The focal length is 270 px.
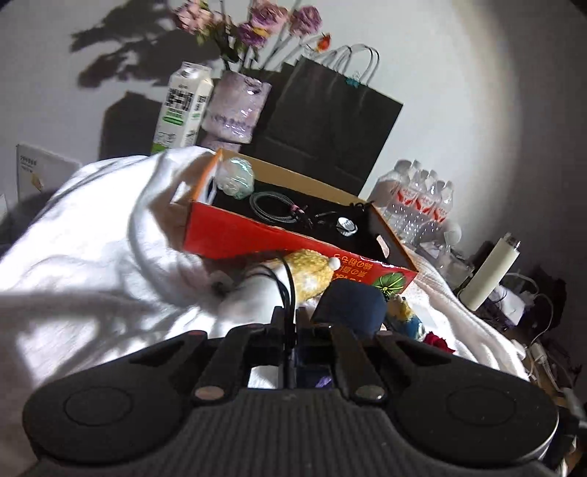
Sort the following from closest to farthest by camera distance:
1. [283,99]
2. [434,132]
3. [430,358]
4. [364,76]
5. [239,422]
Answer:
[239,422], [430,358], [283,99], [364,76], [434,132]

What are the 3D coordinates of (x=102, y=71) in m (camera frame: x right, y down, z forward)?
(-0.557, -0.509, 0.533)

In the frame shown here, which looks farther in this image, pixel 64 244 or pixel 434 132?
pixel 434 132

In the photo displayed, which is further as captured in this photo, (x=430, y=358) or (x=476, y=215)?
(x=476, y=215)

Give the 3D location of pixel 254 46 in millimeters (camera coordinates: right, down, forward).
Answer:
(-70, -370, 409)

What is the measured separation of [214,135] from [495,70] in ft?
2.62

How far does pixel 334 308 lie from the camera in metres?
0.27

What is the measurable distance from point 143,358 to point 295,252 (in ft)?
0.78

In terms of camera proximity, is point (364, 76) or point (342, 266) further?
point (364, 76)

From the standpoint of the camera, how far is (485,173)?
66.1 cm

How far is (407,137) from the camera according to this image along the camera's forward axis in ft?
2.08

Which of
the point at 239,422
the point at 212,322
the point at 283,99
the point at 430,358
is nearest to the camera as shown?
the point at 239,422

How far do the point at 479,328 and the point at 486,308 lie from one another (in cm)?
28.7

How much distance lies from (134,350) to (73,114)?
86.7cm

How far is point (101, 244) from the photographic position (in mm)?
267

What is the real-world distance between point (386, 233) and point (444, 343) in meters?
0.23

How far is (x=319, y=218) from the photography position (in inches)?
19.91

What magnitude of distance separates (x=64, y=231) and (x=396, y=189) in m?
0.71

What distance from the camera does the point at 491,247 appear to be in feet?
2.56

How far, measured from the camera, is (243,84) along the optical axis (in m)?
0.48

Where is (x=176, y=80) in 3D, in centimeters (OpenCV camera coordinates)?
(-22.7, -32.2, 43.2)

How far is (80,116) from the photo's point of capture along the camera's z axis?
1.950 feet

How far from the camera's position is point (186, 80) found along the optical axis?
43.2 cm
